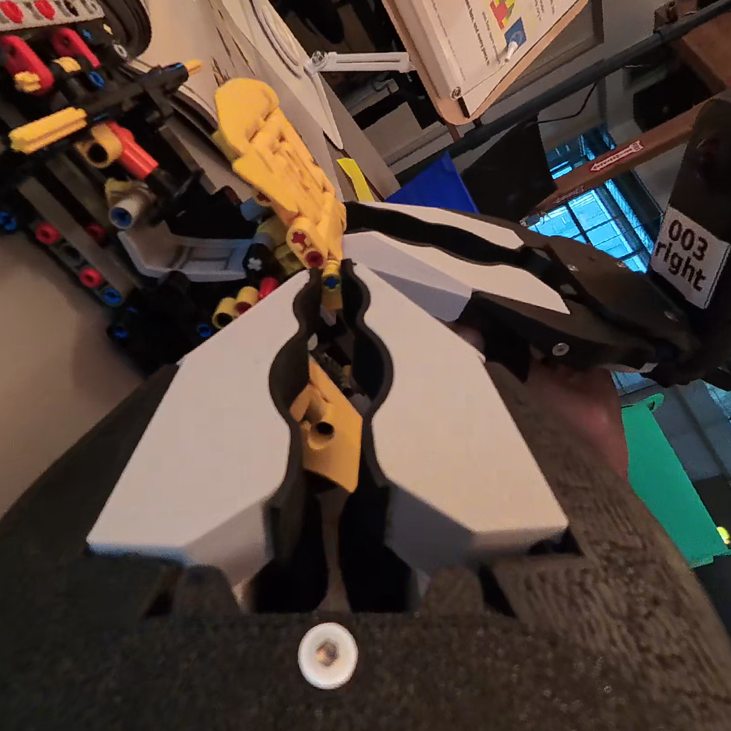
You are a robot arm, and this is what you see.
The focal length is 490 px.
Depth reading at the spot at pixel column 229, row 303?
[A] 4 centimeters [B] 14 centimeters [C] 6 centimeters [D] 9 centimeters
B
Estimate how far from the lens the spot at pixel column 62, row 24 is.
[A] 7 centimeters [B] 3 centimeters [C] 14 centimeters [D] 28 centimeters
C
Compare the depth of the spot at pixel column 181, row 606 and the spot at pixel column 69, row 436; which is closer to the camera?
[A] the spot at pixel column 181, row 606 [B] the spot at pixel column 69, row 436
A
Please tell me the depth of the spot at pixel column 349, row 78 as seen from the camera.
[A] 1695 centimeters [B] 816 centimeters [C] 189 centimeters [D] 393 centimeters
D
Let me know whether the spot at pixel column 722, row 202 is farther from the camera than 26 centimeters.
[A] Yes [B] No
B
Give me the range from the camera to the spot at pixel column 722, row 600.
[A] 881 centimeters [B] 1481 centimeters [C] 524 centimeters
C
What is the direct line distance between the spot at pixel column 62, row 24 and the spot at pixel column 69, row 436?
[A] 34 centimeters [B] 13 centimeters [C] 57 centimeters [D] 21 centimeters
B
